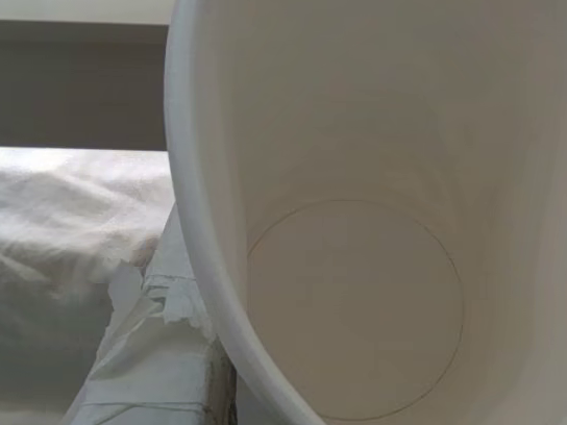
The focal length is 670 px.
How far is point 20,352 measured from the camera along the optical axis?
801mm

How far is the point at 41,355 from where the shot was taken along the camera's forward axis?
0.799m

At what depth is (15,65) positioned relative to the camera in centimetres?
48.8

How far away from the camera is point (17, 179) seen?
2.686ft

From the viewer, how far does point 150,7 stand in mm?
481

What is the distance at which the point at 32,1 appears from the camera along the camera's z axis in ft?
1.598

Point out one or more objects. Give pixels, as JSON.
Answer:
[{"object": "cup", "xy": [412, 195]}]

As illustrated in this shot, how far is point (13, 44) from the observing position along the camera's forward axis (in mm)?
479

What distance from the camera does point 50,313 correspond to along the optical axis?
30.83 inches
